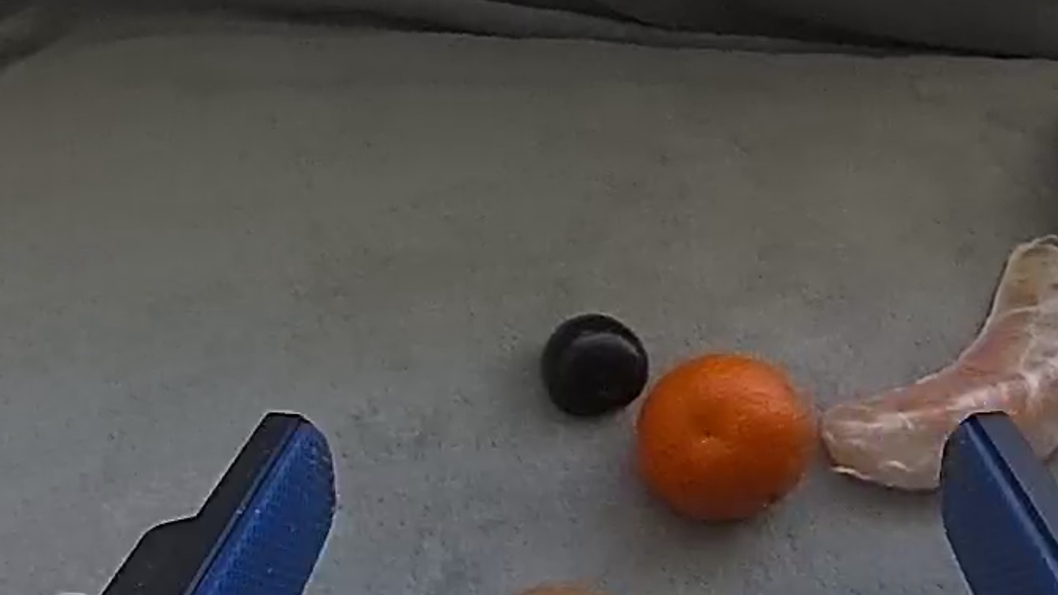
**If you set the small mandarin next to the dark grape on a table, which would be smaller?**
dark grape

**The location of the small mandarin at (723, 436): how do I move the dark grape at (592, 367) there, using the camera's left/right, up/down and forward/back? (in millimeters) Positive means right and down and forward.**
[28, 10, -22]

